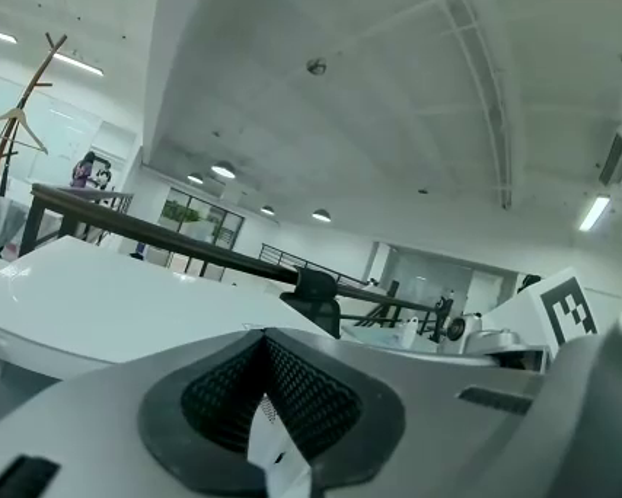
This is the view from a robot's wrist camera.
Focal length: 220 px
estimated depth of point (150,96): 1.60 m
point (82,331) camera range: 0.10 m
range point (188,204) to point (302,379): 6.03 m
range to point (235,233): 5.84 m
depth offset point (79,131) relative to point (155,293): 2.09 m
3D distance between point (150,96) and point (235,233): 4.44 m
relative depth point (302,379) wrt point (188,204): -4.99 m
